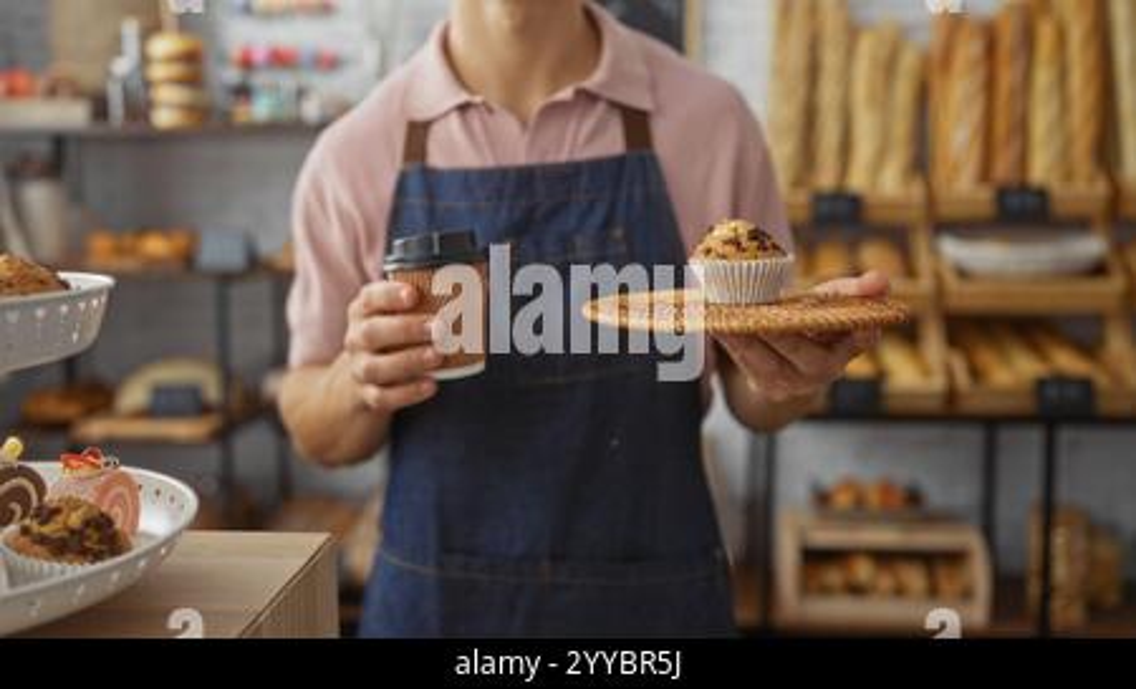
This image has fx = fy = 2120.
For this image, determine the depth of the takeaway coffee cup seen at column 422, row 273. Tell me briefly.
It's 1.82 meters away.
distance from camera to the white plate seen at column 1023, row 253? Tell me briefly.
I'd estimate 3.68 meters.
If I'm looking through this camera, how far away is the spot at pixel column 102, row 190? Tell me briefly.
Looks like 4.25 meters.
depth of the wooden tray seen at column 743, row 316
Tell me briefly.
I'd say 1.71 meters.
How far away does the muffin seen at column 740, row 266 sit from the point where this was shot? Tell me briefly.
The depth is 1.80 meters.
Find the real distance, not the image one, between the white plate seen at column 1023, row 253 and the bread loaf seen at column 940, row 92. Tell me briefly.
Roughly 0.38 meters.
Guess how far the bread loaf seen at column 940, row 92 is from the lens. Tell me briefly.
The bread loaf seen at column 940, row 92 sits about 3.87 meters away.
